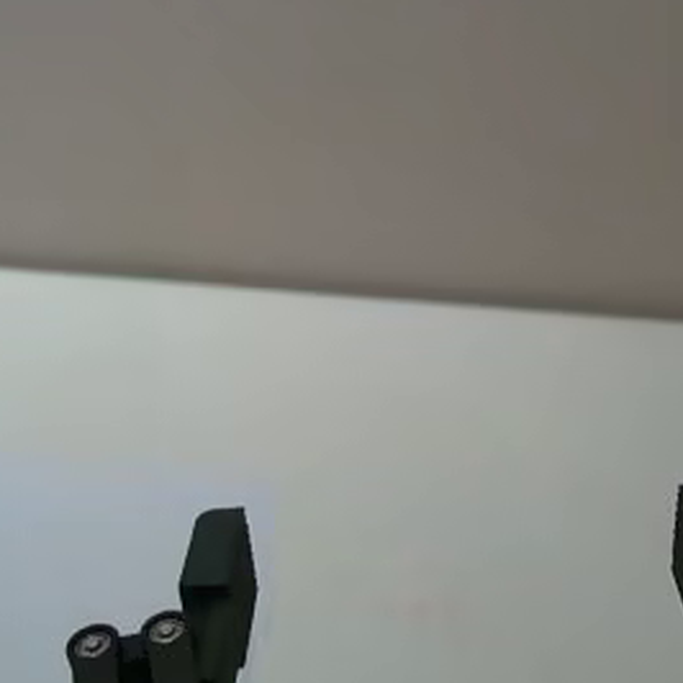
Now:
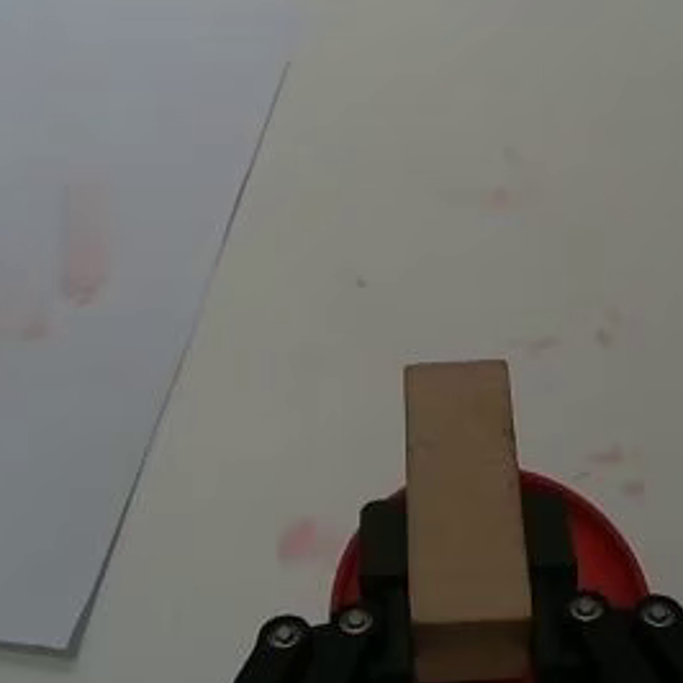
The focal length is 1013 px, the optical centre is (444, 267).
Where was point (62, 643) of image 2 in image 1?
out of view
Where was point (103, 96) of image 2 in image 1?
[111, 575]
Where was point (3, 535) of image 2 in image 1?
out of view
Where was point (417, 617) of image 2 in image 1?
out of view
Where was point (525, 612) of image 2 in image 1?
out of view
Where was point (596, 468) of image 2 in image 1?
out of view
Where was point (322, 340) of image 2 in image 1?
out of view
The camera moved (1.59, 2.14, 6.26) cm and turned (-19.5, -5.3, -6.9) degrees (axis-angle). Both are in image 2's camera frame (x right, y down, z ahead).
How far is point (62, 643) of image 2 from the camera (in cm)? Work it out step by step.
Same point in image 1: out of view, so can't triangulate
Estimated depth ≈ 21.5 cm
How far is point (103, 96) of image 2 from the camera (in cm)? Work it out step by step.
Same point in image 1: (111, 575)
Lens distortion: small
With the camera's turn undone = (111, 575) rotated by (19.5, 5.3, 6.9) degrees = (210, 185)
Disparity in x = 210 - 103 = 107 px
Pixels from centre = 210 - 444 = -234 px
Depth = (focal length · move right - pixels from centre · move ahead) / disparity = (1013 · 1.59 - (-234) · 6.26) / 107 = (1610.67 - (-1464.84)) / 107 = 3075.51 / 107 = 28.7 cm
